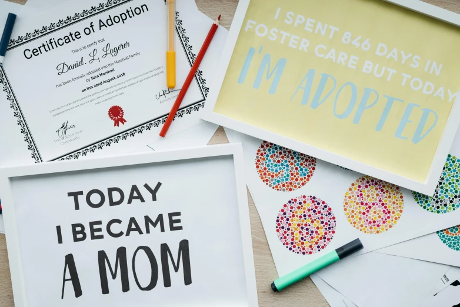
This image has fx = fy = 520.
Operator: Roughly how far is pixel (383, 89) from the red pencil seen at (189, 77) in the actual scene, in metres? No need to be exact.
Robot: About 0.25 m, straight-line.
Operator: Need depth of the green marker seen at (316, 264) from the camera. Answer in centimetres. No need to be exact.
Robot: Around 69 cm.
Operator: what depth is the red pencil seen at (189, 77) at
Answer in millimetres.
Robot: About 689 mm.
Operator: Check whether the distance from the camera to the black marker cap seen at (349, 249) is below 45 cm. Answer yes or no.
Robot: No
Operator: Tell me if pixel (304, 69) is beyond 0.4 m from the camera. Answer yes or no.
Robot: Yes
